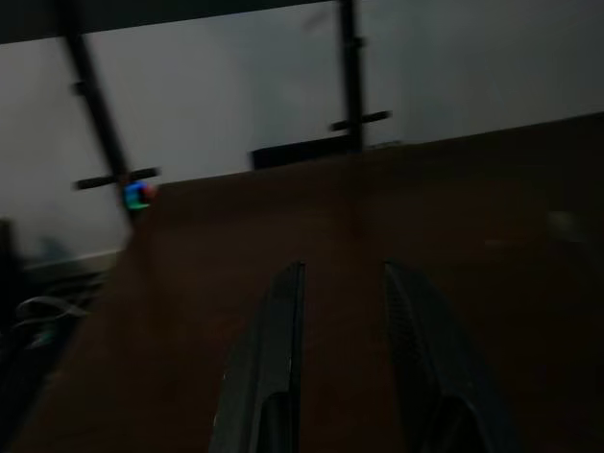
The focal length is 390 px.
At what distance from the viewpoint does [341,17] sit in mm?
1166

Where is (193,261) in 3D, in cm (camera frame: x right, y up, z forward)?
(-13.3, -4.3, 47.6)

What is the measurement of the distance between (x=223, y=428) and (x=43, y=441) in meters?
0.297

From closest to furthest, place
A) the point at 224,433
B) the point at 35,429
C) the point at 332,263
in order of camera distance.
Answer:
the point at 224,433, the point at 35,429, the point at 332,263

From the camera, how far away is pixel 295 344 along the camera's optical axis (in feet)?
0.250

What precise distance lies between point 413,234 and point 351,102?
88.4cm

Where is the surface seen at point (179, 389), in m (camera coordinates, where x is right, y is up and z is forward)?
(-0.096, -0.127, 0.303)

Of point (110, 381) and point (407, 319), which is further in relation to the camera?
point (110, 381)

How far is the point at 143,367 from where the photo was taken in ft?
1.076

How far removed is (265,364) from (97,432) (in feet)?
0.910

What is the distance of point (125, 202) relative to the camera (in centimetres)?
114.4

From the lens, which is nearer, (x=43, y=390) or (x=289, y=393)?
(x=289, y=393)

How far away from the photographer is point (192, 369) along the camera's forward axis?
1.053 feet

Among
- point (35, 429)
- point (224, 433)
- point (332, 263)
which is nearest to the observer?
point (224, 433)

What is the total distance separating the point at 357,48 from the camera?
1.185 m

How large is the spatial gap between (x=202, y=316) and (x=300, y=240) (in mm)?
163

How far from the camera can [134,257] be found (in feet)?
1.639

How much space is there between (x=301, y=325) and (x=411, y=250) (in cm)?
38.1

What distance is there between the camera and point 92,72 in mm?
1027

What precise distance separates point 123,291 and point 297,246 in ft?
0.674

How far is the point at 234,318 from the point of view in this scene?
0.371m

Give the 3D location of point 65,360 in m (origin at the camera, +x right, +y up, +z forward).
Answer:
(-0.210, -0.119, 0.346)

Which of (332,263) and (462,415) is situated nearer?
(462,415)
